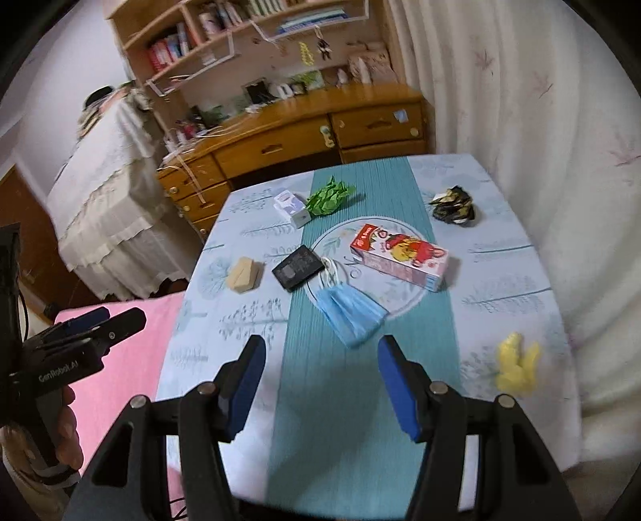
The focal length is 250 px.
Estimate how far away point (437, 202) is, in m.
0.348
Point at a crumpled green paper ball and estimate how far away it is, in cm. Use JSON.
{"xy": [328, 196], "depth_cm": 43.0}
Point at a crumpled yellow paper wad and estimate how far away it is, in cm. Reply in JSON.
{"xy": [517, 367], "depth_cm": 18.0}
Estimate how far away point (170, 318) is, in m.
0.577
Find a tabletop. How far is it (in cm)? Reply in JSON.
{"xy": [500, 257], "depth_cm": 30.2}
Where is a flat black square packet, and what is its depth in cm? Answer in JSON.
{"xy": [298, 267], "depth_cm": 38.0}
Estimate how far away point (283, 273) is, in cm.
38.3
